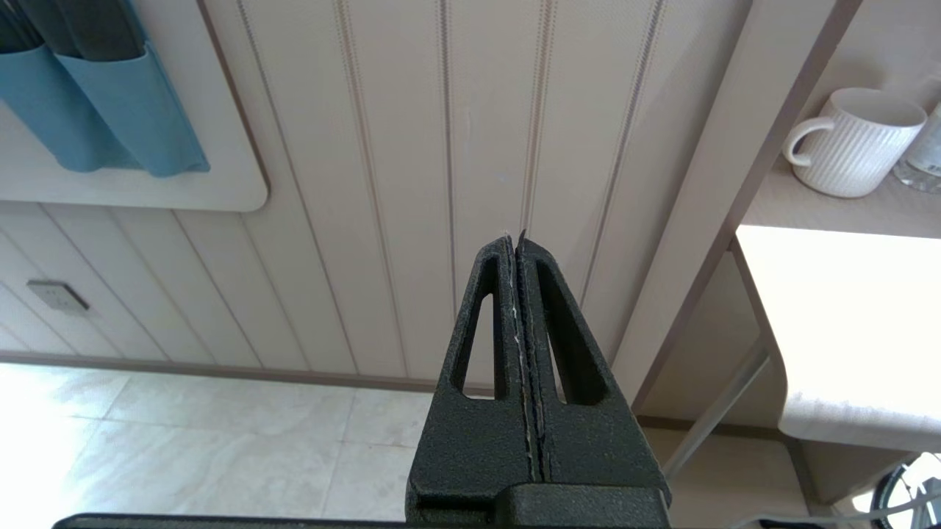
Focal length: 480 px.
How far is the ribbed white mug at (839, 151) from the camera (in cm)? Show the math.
Physical size ~ 12.0 cm
Opposite edges: (812, 187), (884, 92)
Apparent size = sqrt((884 - 812)**2 + (187 - 92)**2) = 119 px
Depth = focal length * physical size / apparent size = 480 * 12.0 / 119 = 48.4 cm
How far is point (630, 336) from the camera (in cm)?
84.3
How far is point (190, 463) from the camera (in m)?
0.97
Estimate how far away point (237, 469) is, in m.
0.96
